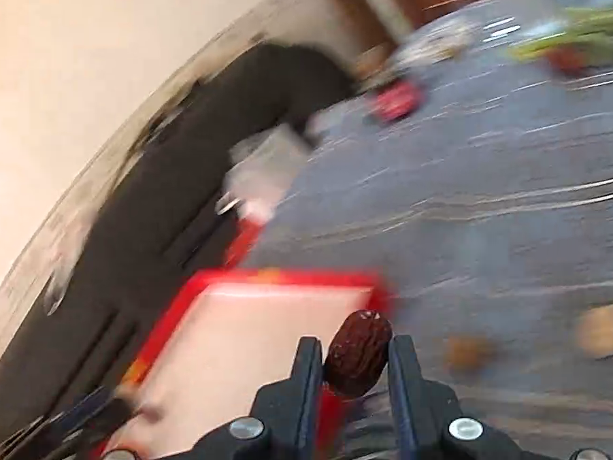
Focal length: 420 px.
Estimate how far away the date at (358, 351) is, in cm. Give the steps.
Real span ≈ 2.9 cm
Edges: (338, 396), (377, 311)
Span in pixels = √((377 - 338)² + (396 - 311)²) = 94 px
Distance from the camera = focal length × real span / span in pixels = 420 × 2.9 / 94 = 13.0 cm
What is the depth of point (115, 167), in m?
1.220
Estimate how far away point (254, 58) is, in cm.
127.8
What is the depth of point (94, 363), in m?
1.002
